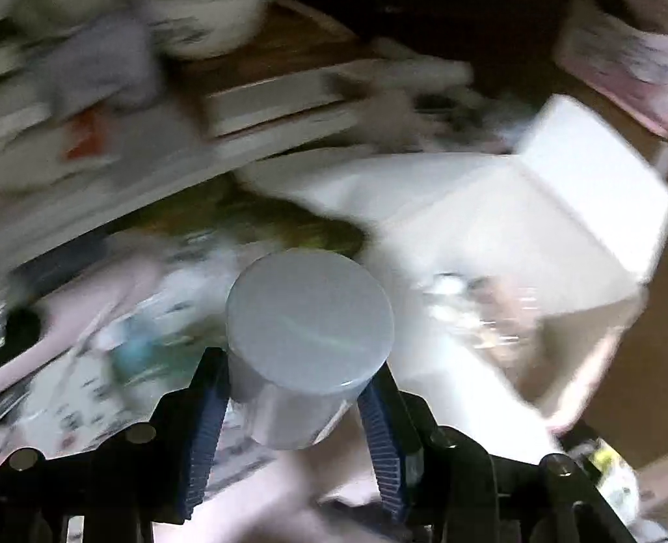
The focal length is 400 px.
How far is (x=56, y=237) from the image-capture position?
0.229m

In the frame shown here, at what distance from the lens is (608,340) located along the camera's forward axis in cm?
20.4

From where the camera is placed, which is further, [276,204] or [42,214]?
[276,204]

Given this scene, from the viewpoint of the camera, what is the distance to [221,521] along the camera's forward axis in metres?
0.211

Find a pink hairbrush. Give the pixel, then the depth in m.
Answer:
(26, 355), 0.213 m

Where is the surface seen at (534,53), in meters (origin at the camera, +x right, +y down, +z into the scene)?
(0.304, -0.310, 0.469)

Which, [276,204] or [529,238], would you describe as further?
[276,204]

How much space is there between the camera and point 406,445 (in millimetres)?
79

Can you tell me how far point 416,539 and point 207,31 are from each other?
0.377 meters

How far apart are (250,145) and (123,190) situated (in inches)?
4.22

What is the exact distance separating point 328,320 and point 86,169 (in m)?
0.239

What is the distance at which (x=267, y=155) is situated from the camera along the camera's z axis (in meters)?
0.313

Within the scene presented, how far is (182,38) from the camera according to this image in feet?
0.839

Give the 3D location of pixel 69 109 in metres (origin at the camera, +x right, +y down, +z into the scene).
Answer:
(-0.186, -0.117, 0.223)

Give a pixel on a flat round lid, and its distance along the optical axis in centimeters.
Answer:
(306, 336), 8.8 centimeters

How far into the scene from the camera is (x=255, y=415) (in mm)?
104

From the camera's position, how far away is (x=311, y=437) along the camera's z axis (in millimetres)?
119

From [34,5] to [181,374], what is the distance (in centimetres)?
35.3

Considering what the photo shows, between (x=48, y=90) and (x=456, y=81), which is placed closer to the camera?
(x=48, y=90)
